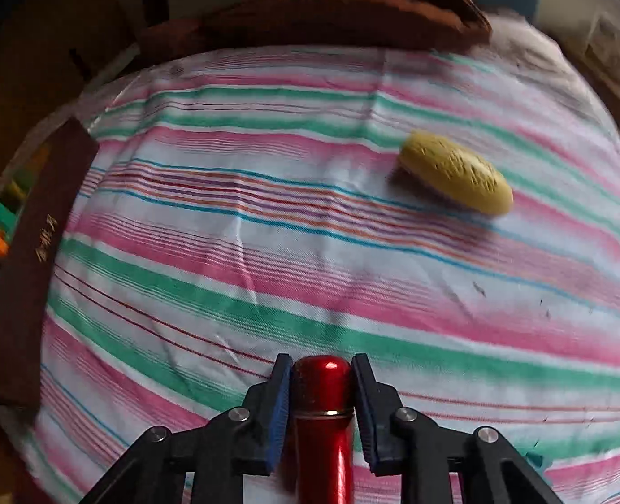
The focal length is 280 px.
From the viewpoint of this photo, the spot at column 119, row 354 is 126 millimetres away.
From the viewpoint of this photo, the red tube at column 324, row 438 is 88 millimetres away.
From the viewpoint of this photo, the spot at column 158, row 365 is 122 millimetres away.
From the viewpoint of this photo, the spot at column 194, row 435 is 64 millimetres away.
From the viewpoint of this photo, the spot at column 383, row 68 is 218 millimetres away.
